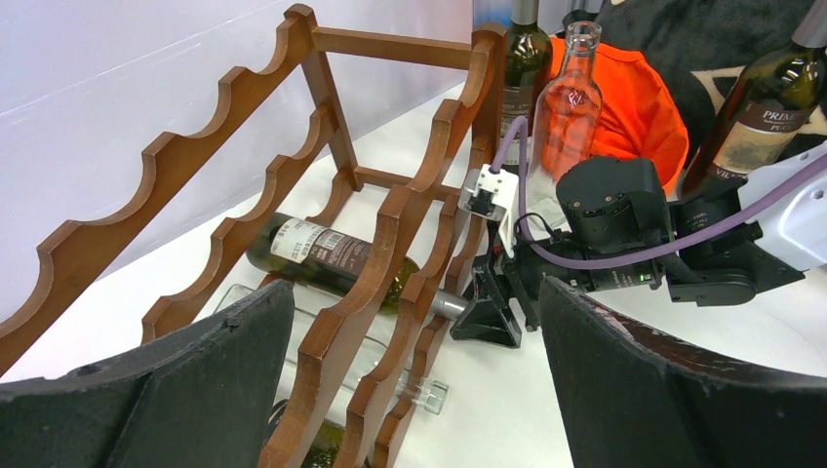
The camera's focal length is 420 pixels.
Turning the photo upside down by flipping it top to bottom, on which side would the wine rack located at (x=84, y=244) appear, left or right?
Left
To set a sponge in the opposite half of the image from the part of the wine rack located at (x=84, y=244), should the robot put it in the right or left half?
Right
